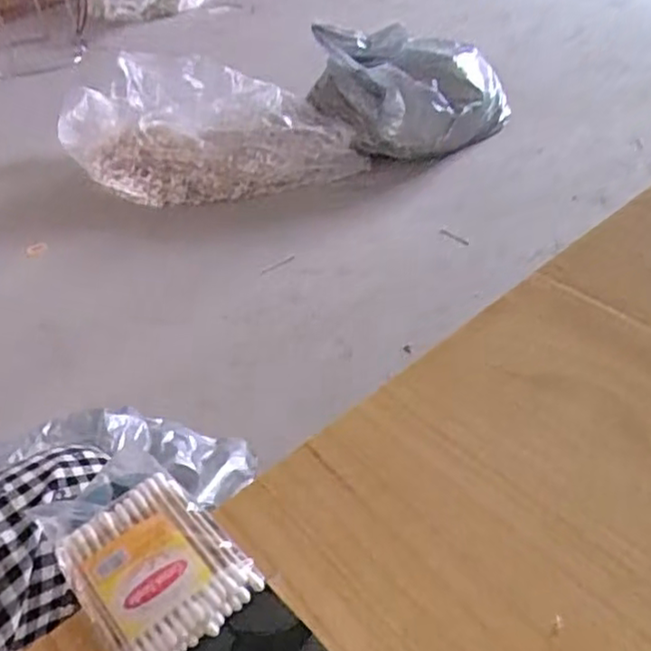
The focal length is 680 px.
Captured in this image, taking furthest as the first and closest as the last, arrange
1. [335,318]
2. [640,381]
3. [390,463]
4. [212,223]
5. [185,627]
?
1. [212,223]
2. [335,318]
3. [640,381]
4. [390,463]
5. [185,627]

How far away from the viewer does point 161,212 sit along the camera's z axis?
1373mm

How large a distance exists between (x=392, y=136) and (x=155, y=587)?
116.5 centimetres

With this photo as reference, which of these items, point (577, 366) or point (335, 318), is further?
point (335, 318)

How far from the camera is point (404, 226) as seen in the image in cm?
126.8

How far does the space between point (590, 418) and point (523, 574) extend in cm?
10.0

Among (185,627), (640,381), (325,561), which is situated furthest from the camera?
(640,381)

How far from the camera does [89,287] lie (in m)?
1.311

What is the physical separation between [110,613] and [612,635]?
19.9 centimetres

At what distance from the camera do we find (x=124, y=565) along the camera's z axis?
287mm

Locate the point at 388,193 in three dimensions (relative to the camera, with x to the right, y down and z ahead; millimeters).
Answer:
(127, -267, 1369)

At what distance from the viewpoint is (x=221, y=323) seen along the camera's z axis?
1.215 m

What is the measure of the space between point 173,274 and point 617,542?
3.541 ft

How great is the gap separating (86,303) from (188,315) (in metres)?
0.210

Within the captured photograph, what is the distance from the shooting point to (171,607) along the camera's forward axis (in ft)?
0.896

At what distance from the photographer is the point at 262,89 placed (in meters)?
1.279

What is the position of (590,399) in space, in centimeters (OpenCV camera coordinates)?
(14.0, 3.9, 35.9)

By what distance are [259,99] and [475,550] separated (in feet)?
3.764

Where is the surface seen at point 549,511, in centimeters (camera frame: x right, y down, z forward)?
(10.2, 8.5, 31.0)

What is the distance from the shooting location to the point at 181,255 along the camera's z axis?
129.7 centimetres

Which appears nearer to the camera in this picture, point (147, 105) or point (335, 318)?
point (335, 318)

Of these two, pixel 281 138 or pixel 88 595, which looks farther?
pixel 281 138

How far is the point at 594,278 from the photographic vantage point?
42.4cm
